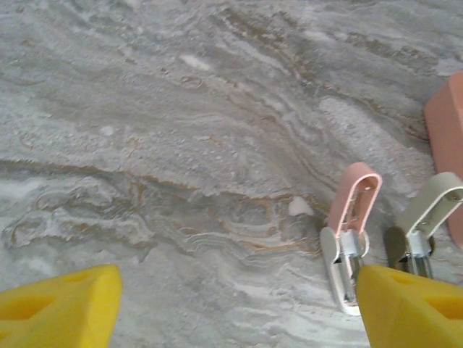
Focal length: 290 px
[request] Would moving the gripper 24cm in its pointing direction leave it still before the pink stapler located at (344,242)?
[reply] No
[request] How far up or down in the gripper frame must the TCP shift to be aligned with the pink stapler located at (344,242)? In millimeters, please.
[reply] Down by 68mm
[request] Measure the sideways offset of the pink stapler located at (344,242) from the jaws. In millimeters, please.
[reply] Right by 81mm
